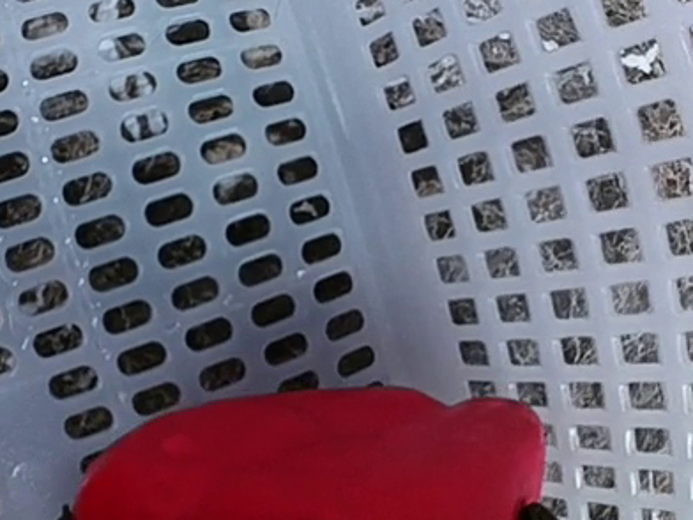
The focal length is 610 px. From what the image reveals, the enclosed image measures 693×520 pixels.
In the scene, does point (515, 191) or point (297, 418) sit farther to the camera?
point (515, 191)

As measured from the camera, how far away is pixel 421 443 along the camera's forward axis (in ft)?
0.272

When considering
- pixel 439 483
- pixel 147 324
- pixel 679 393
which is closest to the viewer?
pixel 439 483

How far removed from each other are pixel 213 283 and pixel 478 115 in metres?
0.067

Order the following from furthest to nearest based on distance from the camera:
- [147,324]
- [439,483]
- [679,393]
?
[147,324]
[679,393]
[439,483]

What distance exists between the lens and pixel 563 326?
0.390ft

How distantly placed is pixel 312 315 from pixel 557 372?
2.23 inches

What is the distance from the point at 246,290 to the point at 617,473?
3.61 inches

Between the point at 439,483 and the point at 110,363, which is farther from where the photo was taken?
the point at 110,363

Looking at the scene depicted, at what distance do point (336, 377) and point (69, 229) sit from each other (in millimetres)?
69

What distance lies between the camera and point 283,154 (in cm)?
13.7

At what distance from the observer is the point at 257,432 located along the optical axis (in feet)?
0.279

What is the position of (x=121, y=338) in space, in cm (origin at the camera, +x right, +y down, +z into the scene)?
(-4.7, 1.7, 12.1)

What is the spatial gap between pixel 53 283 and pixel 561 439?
0.115 metres

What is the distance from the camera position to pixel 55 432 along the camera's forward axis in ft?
0.377

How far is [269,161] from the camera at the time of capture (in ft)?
0.445

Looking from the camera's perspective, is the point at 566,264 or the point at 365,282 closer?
the point at 566,264

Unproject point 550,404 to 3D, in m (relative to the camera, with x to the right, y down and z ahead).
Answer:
(0.045, 0.032, 0.127)

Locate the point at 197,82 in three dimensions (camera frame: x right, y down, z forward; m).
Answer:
(-0.033, -0.040, 0.129)

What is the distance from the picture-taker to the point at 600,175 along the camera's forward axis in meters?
0.103

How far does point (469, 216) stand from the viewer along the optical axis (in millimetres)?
127

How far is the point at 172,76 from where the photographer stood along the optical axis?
0.414ft

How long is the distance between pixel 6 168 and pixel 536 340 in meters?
0.117
